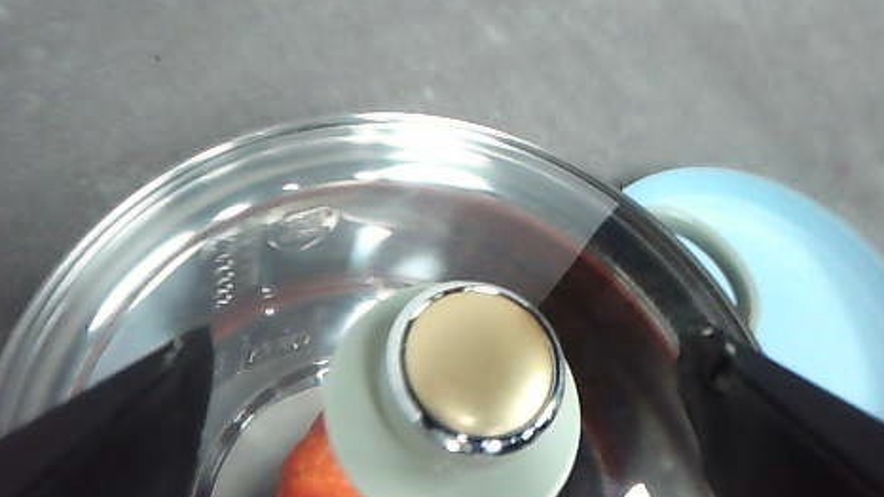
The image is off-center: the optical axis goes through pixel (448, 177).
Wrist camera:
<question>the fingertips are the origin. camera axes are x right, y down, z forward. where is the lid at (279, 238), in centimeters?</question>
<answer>(-6.2, -0.5, 18.4)</answer>
